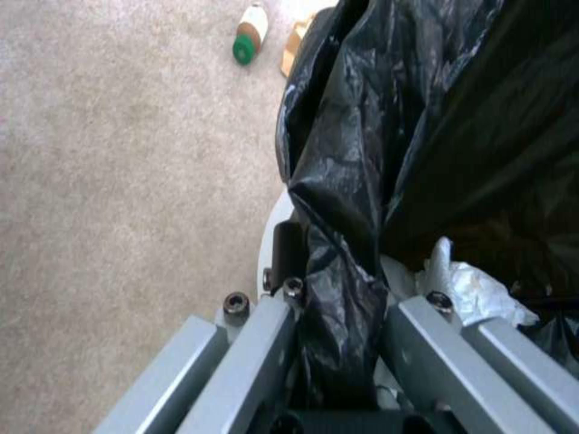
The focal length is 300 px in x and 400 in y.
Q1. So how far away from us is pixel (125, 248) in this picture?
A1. 39.5 cm

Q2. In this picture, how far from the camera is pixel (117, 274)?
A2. 38.2 cm

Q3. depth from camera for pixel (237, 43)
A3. 55.6 cm

